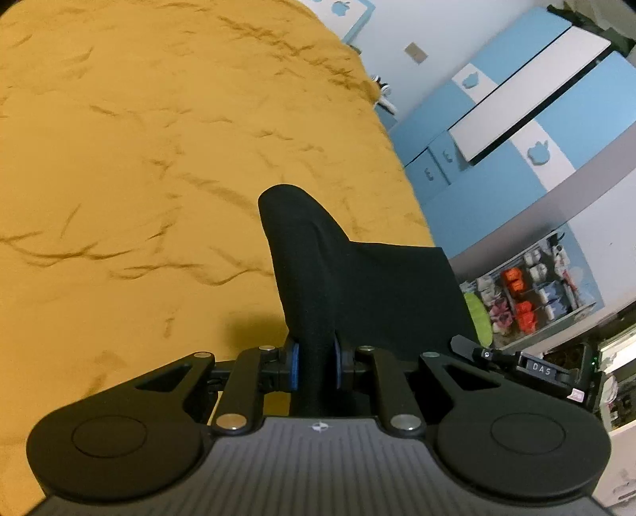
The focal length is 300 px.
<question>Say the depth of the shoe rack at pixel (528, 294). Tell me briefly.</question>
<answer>It's about 139 cm away.</answer>
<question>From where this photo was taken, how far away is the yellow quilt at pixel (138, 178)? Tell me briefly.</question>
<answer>32 cm, roughly.</answer>
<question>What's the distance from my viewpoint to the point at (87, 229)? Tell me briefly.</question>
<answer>It's 25 cm away.</answer>
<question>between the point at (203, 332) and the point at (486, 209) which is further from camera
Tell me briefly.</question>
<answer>The point at (486, 209).</answer>
